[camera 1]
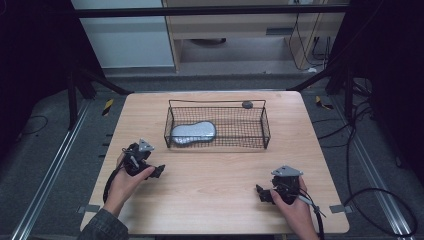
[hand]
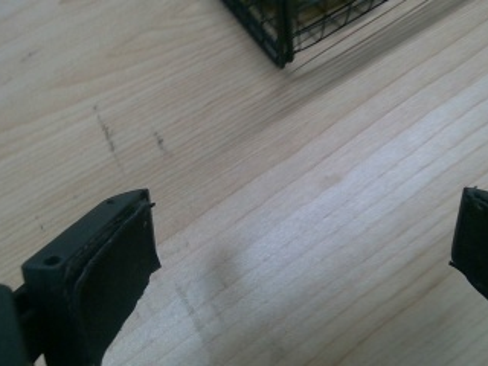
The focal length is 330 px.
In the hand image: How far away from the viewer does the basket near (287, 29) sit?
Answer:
About 12.9 cm.
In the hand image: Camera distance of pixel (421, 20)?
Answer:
About 15.3 cm.
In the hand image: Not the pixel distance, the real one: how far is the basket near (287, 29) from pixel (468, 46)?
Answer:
About 8.7 cm.
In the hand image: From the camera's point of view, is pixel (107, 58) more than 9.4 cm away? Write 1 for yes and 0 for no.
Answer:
1
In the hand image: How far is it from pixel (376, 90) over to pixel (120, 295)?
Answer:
About 12.9 cm.
